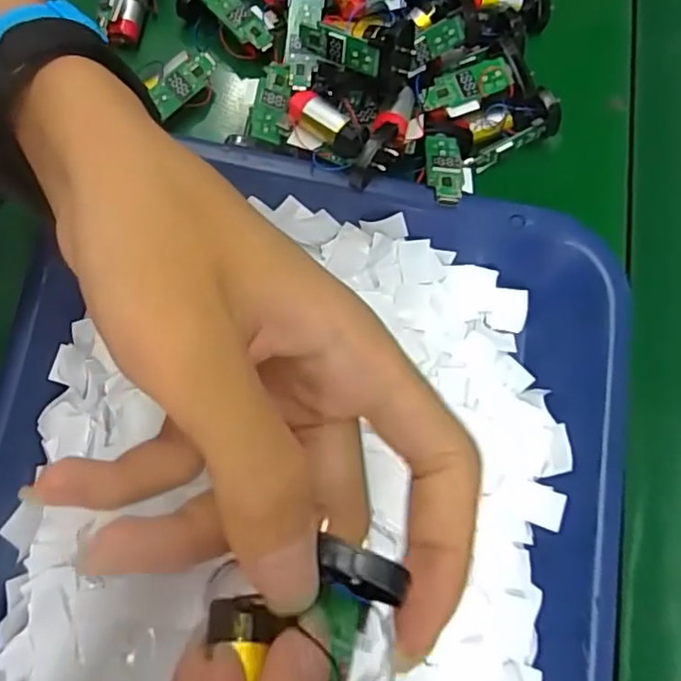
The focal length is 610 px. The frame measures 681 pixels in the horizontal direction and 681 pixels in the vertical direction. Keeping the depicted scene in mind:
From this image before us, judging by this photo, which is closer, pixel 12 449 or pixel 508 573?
pixel 12 449

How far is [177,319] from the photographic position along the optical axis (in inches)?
4.87

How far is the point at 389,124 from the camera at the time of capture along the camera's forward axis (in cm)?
25.6

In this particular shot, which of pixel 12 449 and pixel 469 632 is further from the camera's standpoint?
pixel 469 632

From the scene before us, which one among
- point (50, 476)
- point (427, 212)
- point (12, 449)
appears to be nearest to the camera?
point (50, 476)

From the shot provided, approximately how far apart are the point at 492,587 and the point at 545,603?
0.020 meters

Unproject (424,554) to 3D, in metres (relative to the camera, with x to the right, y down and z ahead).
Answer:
(0.018, 0.049, 0.159)

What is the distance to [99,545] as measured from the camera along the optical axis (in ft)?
0.471

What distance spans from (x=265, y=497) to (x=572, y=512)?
190mm

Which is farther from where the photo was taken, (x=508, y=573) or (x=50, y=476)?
(x=508, y=573)

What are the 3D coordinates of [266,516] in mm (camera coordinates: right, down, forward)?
(-15, 33, 123)

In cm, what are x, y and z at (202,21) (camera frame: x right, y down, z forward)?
(-6.9, -16.0, 27.8)

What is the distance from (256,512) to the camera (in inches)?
4.82

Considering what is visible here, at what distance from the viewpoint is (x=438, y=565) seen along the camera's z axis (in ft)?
0.517

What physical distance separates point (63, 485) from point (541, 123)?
258 millimetres

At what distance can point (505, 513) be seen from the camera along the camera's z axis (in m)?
0.285

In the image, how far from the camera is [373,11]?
261 millimetres

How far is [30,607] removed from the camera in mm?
246

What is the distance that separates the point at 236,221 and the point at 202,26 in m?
0.192

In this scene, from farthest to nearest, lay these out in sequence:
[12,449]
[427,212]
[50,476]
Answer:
[427,212]
[12,449]
[50,476]

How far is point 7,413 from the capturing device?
9.32 inches

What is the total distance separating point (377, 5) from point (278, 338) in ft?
0.624

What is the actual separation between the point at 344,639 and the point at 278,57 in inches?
9.48
